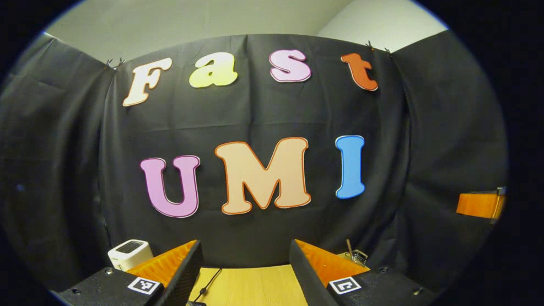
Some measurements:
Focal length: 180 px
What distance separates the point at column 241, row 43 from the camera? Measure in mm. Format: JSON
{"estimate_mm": 687}

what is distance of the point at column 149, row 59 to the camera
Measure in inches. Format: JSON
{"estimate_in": 27.3}

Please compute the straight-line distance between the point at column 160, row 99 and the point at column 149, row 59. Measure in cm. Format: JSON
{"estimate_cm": 40.4}

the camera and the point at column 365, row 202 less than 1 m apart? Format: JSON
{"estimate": true}

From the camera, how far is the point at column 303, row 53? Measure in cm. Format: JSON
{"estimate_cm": 67.6}

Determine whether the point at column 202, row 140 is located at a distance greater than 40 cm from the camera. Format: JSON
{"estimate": true}

